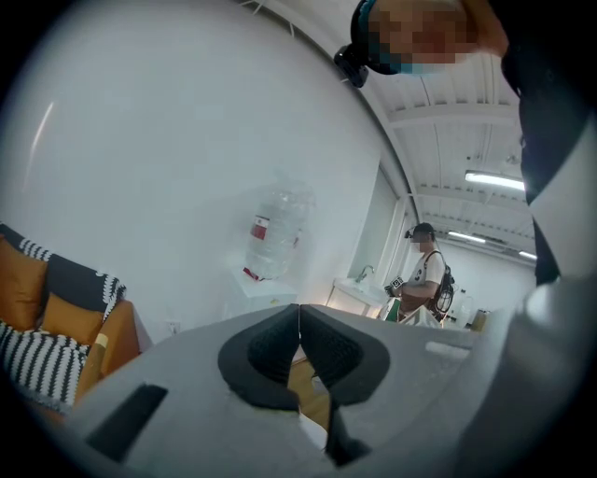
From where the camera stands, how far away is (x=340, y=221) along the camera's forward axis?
1.280m

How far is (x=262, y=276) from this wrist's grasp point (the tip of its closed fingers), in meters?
0.601

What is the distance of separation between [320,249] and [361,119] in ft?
4.897

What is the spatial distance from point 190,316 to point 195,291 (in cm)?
18.3

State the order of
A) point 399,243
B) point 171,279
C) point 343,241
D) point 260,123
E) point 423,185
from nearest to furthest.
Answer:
point 171,279 → point 260,123 → point 343,241 → point 423,185 → point 399,243

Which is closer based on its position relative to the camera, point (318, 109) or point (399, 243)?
point (318, 109)

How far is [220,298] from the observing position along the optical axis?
2.461 ft

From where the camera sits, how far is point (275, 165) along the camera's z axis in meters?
0.793

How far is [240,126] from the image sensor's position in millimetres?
618

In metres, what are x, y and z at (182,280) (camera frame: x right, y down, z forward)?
(-0.620, 0.233, 0.606)

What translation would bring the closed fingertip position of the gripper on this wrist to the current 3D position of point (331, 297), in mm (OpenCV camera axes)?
(336, 590, 1299)

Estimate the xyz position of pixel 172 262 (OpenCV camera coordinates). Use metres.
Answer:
(-0.641, 0.131, 0.564)

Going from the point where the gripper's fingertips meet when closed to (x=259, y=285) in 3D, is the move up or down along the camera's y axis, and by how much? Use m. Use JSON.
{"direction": "down", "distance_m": 0.179}

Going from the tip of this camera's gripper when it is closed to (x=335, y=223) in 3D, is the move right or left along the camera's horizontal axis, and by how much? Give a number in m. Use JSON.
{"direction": "right", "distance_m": 0.315}

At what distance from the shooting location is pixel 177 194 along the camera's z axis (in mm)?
530

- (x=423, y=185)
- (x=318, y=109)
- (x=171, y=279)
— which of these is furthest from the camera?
(x=423, y=185)

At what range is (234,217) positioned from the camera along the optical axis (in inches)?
28.44

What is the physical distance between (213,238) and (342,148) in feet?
4.068

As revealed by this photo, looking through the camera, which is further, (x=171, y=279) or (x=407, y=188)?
(x=407, y=188)

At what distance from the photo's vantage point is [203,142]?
1.770 ft

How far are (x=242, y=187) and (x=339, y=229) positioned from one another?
2.982 feet

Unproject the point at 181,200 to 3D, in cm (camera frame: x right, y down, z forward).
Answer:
(-56.0, -17.4, 54.6)

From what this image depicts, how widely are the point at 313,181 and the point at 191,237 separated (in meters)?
0.856

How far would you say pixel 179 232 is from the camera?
56.8cm

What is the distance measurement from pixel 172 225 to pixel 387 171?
285.7 cm

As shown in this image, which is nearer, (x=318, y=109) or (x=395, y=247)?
(x=318, y=109)

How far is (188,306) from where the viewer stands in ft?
2.100
